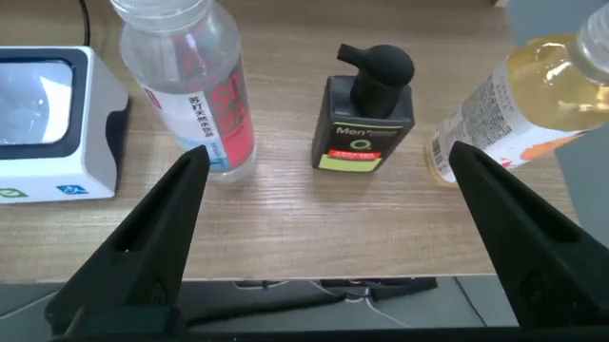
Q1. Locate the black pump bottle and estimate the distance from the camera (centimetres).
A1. (363, 120), 21 cm

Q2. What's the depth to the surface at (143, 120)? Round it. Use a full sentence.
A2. From the viewpoint of this photo, the surface at (143, 120) is 30 cm away.

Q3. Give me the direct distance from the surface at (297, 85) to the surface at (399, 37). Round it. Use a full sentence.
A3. The surface at (399, 37) lies at a distance from the surface at (297, 85) of about 15 cm.

